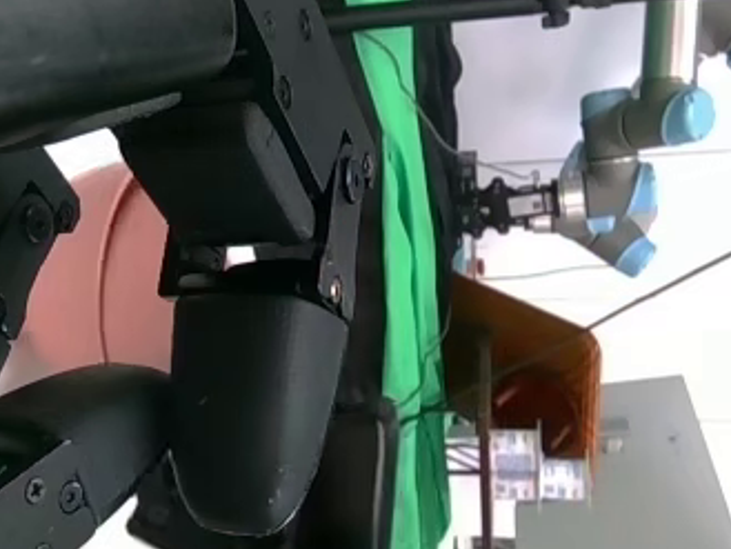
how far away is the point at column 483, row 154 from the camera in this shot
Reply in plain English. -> The camera sees the point at column 483, row 154 at a depth of 218.1 cm.
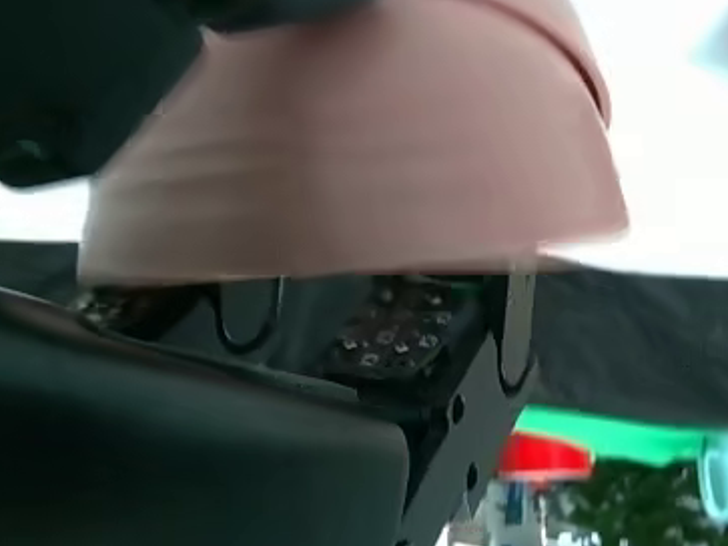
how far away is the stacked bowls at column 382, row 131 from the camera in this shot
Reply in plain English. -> The camera sees the stacked bowls at column 382, row 131 at a depth of 11.2 cm.
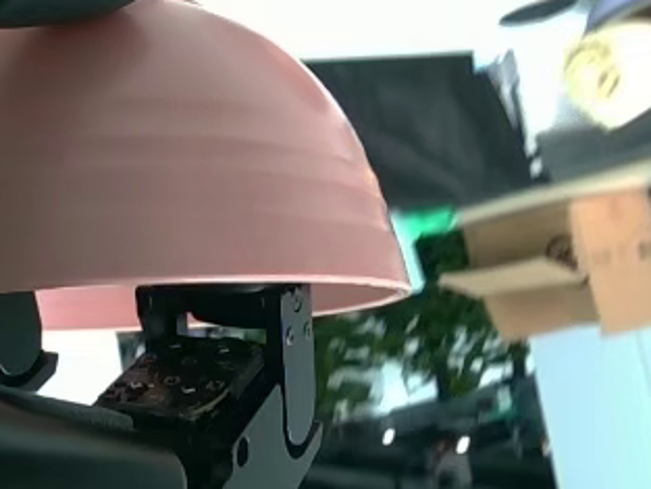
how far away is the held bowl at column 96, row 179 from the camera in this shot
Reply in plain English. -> The camera sees the held bowl at column 96, row 179 at a depth of 10.2 cm.
